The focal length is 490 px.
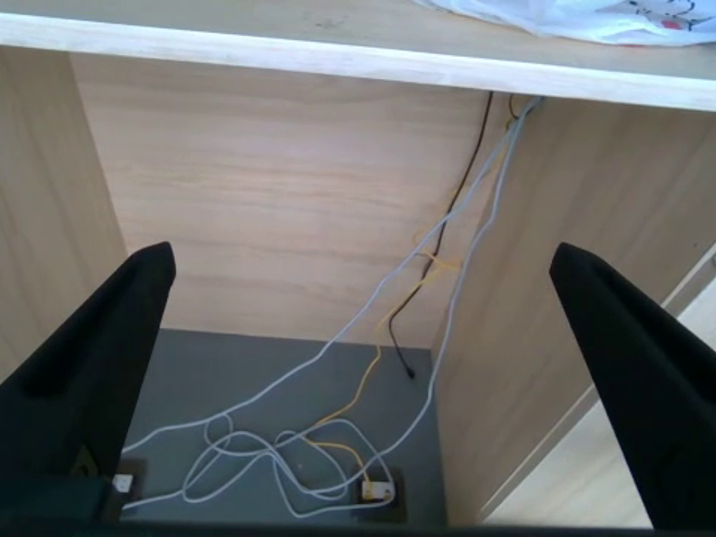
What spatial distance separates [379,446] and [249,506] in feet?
1.021

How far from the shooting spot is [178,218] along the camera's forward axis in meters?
1.046

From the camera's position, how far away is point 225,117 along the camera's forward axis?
0.889 metres

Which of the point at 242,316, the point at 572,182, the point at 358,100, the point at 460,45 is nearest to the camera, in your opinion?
the point at 460,45

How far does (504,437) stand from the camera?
843mm

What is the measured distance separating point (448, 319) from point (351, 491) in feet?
1.420

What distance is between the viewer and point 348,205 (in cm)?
102.0

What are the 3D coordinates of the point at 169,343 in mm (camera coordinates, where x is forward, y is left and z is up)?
(1275, 482, -197)

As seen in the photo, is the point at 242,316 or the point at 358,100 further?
the point at 242,316

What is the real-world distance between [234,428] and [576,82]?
107.0 cm

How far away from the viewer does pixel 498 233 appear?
928 millimetres

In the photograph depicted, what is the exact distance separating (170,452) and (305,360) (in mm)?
376

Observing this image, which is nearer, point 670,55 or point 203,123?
point 670,55

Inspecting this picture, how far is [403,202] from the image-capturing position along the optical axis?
1010 mm

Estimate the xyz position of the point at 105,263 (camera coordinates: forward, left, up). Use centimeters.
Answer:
(100.4, 50.9, 0.8)

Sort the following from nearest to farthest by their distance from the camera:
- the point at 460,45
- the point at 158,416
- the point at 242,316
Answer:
the point at 460,45, the point at 158,416, the point at 242,316

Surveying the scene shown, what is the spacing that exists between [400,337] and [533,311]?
56.8cm

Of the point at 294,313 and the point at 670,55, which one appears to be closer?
the point at 670,55

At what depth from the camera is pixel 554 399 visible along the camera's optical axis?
2.285ft

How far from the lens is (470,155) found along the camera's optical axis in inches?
36.80

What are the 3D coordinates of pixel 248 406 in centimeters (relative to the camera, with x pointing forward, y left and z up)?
(118.8, 25.9, -33.2)

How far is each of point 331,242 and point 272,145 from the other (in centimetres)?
25.5

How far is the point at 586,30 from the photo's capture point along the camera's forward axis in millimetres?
282
